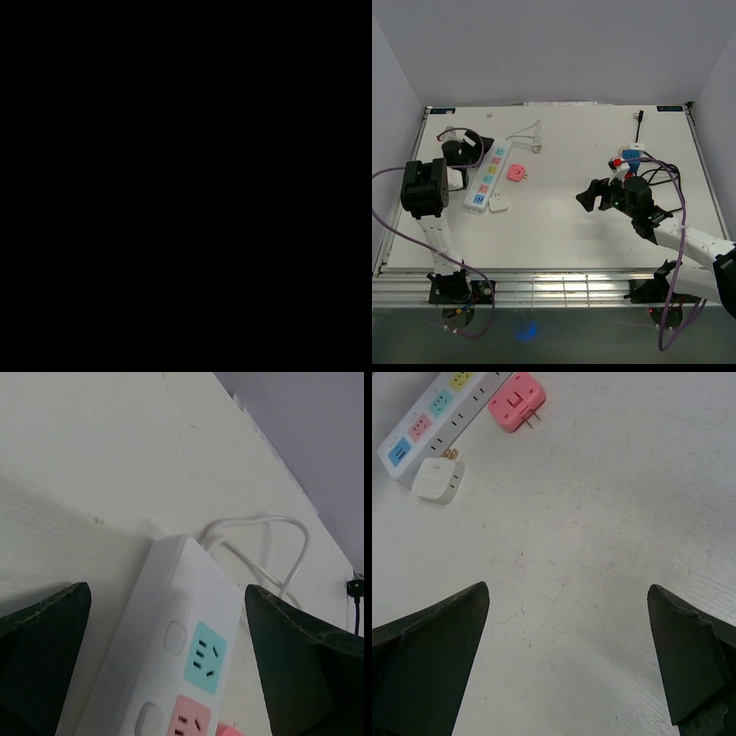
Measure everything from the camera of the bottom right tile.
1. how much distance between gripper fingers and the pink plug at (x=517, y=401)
Around 0.286m to the pink plug at (x=517, y=401).
